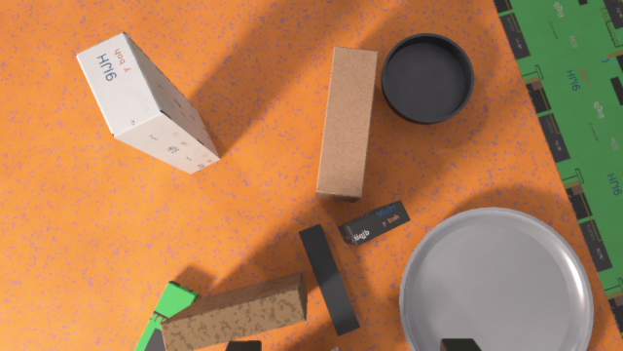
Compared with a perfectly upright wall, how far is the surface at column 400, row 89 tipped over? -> about 90 degrees
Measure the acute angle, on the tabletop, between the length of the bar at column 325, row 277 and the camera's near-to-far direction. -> about 22 degrees
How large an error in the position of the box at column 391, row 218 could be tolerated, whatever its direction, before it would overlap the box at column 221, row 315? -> about 38 millimeters
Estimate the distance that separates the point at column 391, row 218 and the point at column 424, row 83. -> about 143 millimeters
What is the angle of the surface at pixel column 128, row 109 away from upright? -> about 90 degrees
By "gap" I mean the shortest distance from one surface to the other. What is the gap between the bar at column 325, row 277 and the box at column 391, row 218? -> about 11 millimeters
